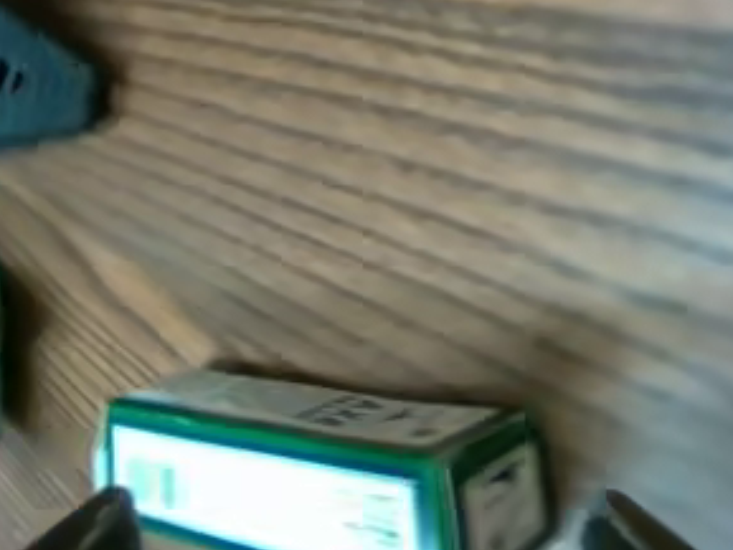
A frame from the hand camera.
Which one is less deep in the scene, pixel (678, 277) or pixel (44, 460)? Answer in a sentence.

When pixel (678, 277) and pixel (44, 460) are compared by distance to the camera, the closer is pixel (678, 277).

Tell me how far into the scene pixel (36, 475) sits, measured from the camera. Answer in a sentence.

The estimated depth of pixel (36, 475) from the camera is 26.4 centimeters.

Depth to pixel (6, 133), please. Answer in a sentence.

Measured from the camera, pixel (6, 133) is 19.5 centimeters away.

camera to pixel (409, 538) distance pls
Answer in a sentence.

Pixel (409, 538) is at a depth of 12.8 centimeters.

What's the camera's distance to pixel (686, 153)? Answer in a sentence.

Pixel (686, 153) is at a depth of 12.4 centimeters.

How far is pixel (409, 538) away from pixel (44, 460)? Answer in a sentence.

The estimated distance from pixel (44, 460) to pixel (409, 538) is 17.2 centimeters.

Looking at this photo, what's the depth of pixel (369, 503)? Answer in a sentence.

Pixel (369, 503) has a depth from the camera of 13.2 centimeters.

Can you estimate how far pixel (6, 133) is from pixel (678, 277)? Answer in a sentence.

The distance separating pixel (678, 277) and pixel (6, 133) is roughly 15.5 centimeters.

